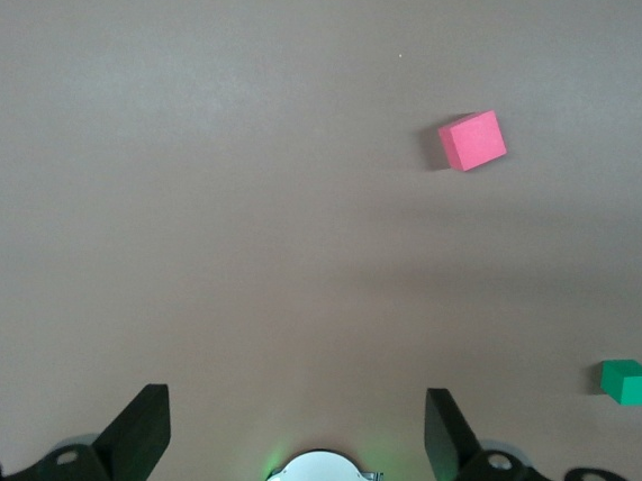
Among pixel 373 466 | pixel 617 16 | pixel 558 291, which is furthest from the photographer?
pixel 373 466

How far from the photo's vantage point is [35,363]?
0.707 meters

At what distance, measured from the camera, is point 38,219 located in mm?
651

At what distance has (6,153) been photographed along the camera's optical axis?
628 millimetres

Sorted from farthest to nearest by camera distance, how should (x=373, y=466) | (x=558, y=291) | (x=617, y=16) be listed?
(x=373, y=466) → (x=558, y=291) → (x=617, y=16)

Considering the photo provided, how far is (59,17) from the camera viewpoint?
58.6 centimetres

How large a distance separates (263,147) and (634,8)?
1.732 ft

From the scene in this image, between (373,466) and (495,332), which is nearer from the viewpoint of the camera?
(495,332)

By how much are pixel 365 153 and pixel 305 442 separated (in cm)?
49.0

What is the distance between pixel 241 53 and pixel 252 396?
1.725 feet

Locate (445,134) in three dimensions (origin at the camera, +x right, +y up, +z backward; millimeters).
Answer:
(167, 142, -582)

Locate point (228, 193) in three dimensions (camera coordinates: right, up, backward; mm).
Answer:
(-134, 68, -639)

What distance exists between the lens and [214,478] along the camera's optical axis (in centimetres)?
75.5

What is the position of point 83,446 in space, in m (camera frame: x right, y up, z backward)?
(-0.061, -0.053, -0.110)

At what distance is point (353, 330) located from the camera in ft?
2.251

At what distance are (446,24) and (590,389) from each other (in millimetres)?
616

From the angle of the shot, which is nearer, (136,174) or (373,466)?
(136,174)

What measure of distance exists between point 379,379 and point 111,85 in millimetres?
594

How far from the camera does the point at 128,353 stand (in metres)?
0.701

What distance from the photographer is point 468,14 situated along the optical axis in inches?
22.75

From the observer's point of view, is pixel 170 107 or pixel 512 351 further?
pixel 512 351

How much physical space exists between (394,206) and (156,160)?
1.145 feet

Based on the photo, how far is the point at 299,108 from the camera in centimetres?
60.9
